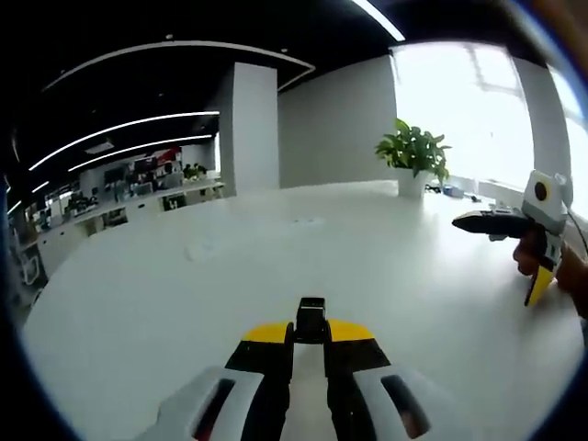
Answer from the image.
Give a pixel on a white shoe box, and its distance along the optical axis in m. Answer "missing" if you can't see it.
missing
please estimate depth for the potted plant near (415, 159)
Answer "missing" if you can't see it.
Its depth is about 0.672 m.
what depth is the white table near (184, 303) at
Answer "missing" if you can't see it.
The white table near (184, 303) sits about 0.177 m away.
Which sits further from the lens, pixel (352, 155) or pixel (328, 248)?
Farther: pixel (352, 155)
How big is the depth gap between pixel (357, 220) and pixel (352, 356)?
My estimate is 0.385 m.
